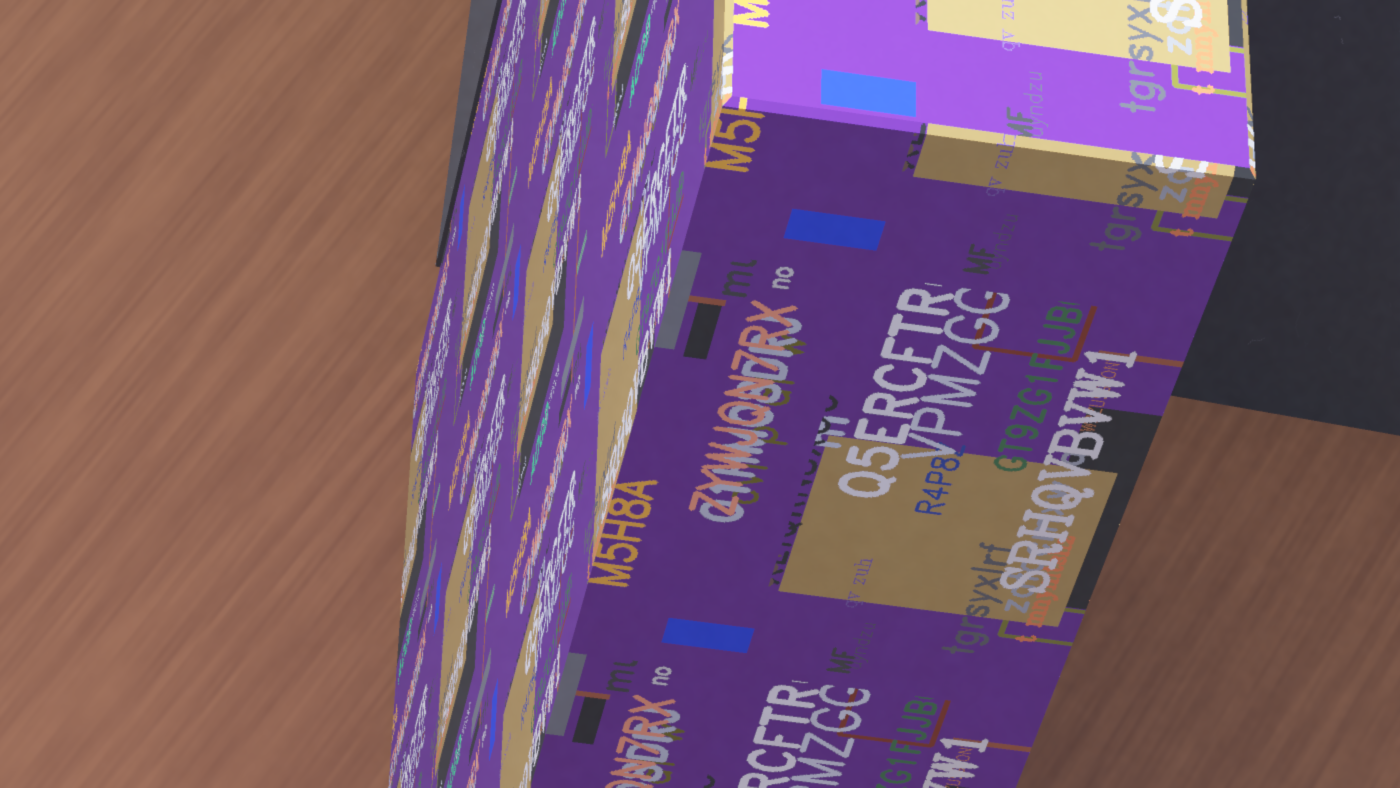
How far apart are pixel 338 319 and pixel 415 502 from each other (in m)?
0.048

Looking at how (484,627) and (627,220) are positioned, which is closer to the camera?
(627,220)

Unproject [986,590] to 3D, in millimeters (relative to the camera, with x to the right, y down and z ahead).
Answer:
(32, 22, 657)

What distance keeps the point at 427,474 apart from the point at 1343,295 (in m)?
0.156

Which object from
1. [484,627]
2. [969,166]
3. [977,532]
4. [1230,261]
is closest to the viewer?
[969,166]

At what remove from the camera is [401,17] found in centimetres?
98.3

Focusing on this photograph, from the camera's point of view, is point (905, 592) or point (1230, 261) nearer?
point (905, 592)

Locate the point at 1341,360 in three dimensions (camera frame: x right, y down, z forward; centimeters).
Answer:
(10.4, -0.5, 95.2)

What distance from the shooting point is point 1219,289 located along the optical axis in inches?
37.02

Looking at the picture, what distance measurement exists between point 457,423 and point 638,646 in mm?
186

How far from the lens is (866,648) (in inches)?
26.23

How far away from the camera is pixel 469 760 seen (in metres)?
0.766

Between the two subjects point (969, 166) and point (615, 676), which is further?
point (615, 676)

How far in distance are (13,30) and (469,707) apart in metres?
0.231

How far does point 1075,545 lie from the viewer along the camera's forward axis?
2.134ft

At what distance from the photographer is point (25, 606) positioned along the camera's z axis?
0.893 m

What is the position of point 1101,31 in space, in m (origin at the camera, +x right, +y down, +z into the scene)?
(0.042, -0.038, 0.610)

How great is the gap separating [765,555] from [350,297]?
299mm

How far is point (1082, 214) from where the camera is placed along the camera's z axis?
1.990ft

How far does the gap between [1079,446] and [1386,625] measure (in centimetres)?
31.3

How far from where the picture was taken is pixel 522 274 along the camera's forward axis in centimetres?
78.1

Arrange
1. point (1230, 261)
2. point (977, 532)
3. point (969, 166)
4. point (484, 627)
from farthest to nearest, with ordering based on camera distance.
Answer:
point (1230, 261) → point (484, 627) → point (977, 532) → point (969, 166)

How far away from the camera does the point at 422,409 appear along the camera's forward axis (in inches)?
35.95
